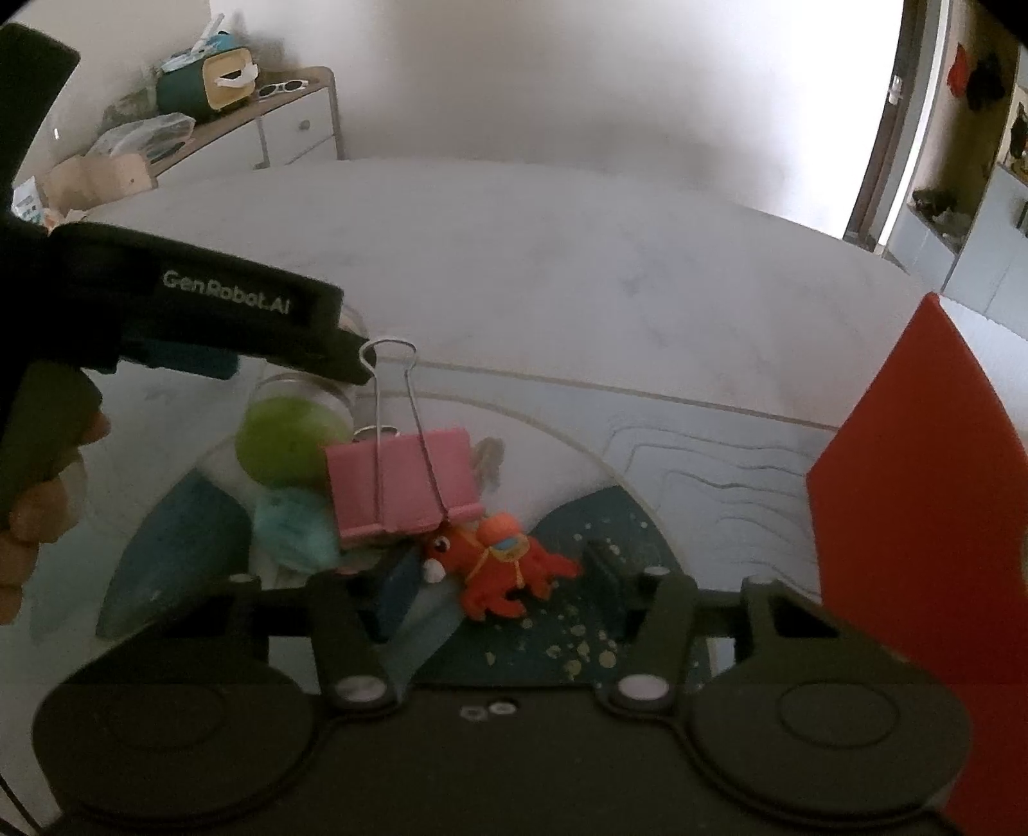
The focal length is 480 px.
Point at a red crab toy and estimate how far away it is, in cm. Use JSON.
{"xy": [502, 566], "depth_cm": 15.0}
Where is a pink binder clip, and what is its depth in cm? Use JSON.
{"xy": [405, 483], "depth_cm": 15.4}
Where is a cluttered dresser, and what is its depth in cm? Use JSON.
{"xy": [257, 123], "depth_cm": 64.4}
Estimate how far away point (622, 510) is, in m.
0.180
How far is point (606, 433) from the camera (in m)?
0.203
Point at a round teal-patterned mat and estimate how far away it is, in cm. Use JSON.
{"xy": [579, 631], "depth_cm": 14.9}
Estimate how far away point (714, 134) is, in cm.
80.1
